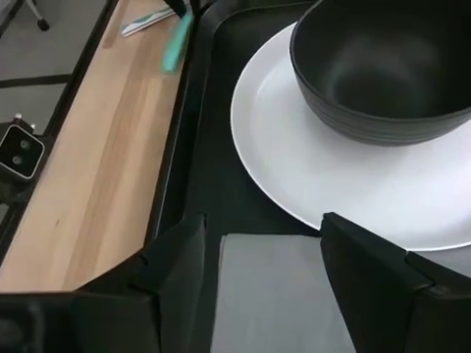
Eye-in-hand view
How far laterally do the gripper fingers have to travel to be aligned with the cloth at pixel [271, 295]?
right: 1.1 cm
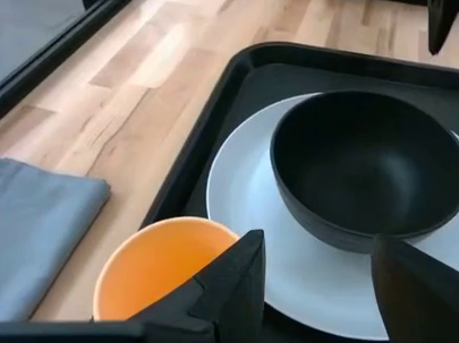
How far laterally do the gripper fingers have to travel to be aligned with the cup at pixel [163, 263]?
left: 8.4 cm
